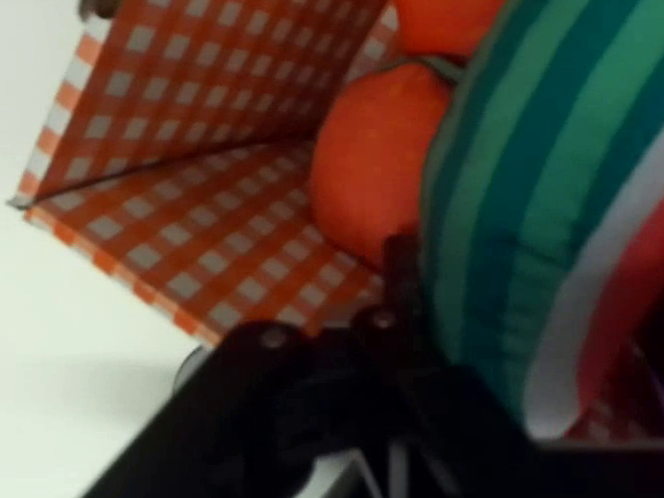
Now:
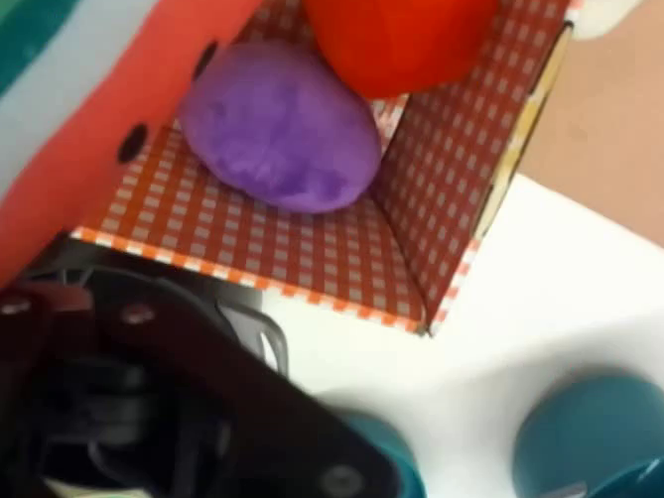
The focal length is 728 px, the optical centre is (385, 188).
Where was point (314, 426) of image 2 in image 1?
on the gripper
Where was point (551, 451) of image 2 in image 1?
on the gripper
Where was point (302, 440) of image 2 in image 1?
on the gripper
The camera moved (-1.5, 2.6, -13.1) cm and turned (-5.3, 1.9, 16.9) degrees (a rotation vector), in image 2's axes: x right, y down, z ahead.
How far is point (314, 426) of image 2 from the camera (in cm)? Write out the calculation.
In image 1: it moves with the camera, so can't triangulate
Estimated depth ≈ 9.8 cm
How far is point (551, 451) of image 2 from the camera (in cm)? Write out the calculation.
In image 1: it moves with the camera, so can't triangulate
Estimated depth ≈ 8.6 cm
